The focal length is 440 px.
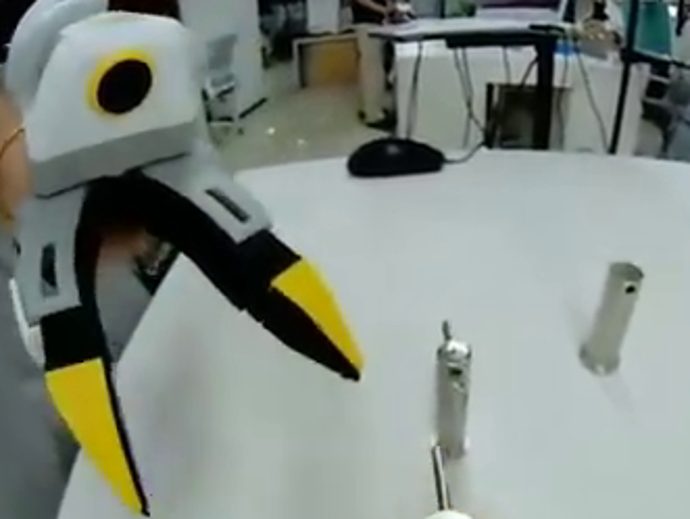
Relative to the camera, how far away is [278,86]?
5166mm

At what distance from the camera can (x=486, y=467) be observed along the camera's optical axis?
17.7 centimetres

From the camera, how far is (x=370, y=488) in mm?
178

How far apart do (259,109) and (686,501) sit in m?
5.09

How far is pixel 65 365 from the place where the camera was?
0.378ft

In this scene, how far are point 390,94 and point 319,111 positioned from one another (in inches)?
35.18

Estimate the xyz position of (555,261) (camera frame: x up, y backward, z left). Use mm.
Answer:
(2, -314, -161)

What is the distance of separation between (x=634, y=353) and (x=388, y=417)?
6.11 inches

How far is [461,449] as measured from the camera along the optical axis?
0.18 m

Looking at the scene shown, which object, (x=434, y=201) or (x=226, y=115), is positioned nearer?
(x=434, y=201)

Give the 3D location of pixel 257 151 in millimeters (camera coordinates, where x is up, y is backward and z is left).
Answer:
(845, -3324, 694)

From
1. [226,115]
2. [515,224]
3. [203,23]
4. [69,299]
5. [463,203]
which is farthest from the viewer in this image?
[226,115]

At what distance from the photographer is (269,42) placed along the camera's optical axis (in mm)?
4919

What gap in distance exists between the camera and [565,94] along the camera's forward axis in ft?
5.73

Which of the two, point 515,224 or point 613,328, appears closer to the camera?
point 613,328

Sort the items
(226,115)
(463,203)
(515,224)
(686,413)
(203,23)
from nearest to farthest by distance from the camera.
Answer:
(686,413), (515,224), (463,203), (203,23), (226,115)

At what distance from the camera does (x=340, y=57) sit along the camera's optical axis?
481.1 centimetres

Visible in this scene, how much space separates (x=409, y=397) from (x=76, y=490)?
201mm

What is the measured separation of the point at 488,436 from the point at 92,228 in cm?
20.2

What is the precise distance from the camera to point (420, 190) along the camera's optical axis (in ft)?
1.47

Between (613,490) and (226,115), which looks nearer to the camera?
(613,490)

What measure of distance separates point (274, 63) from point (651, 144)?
4.38m

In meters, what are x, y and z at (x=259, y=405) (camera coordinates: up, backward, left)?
(-0.078, -0.231, 0.049)
